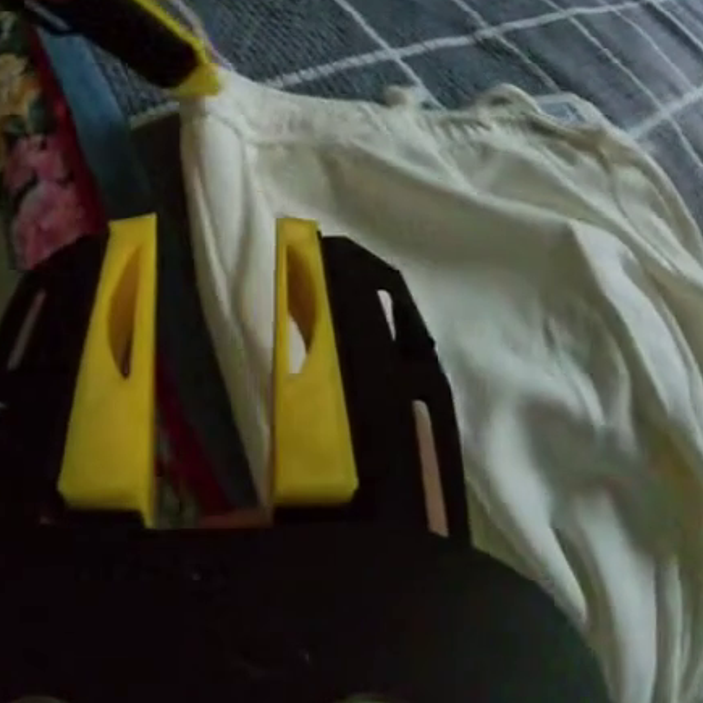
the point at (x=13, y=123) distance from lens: 0.254 m
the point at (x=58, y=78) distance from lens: 0.252 m
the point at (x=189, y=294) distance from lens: 0.242 m
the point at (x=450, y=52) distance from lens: 0.368 m
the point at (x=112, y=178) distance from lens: 0.247 m
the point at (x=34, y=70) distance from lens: 0.258 m
